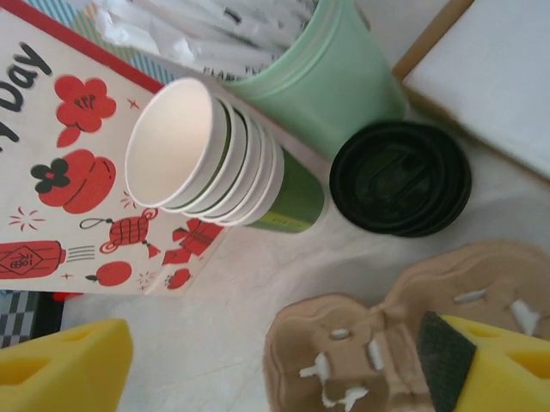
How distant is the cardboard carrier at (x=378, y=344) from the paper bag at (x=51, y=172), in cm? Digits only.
26.7

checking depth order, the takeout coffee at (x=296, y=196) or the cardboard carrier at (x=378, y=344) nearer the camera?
cardboard carrier

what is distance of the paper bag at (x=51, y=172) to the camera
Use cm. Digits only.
24.7

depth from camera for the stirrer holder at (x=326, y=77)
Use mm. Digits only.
227

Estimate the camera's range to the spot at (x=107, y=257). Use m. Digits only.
0.321

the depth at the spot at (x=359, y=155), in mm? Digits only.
280

